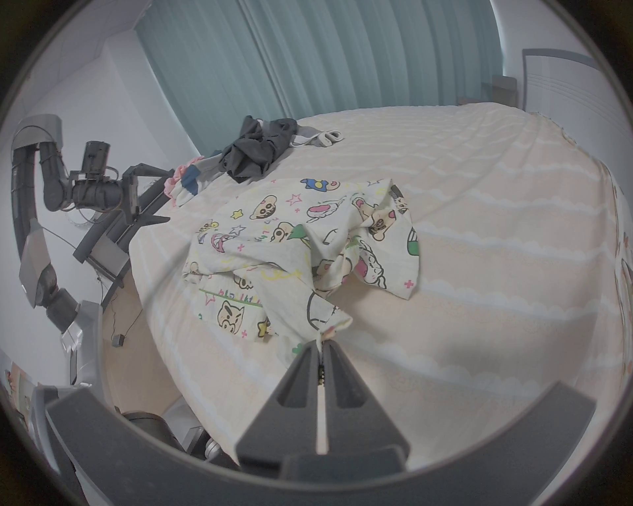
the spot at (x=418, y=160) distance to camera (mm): 295
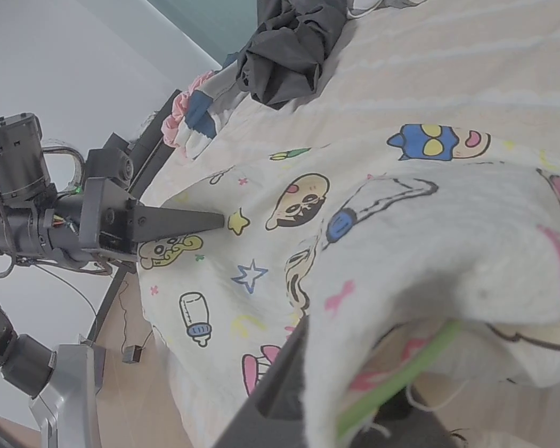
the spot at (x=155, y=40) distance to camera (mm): 2030
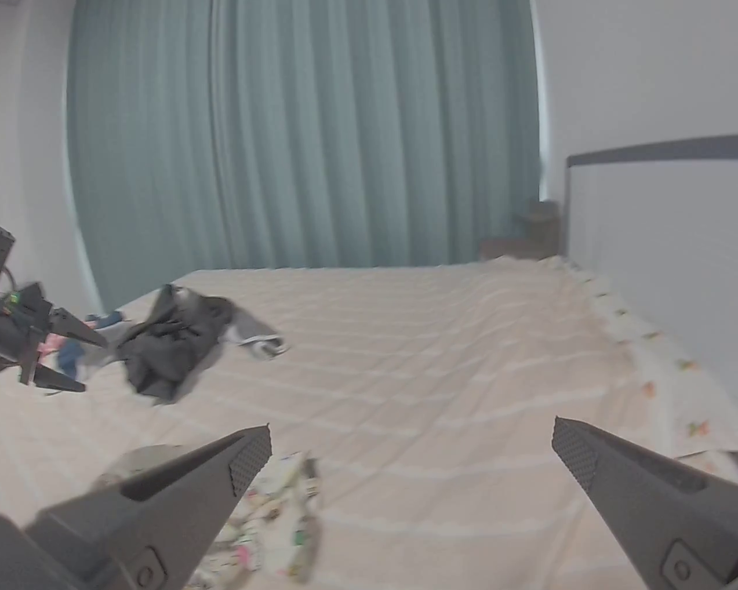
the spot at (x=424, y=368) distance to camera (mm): 588
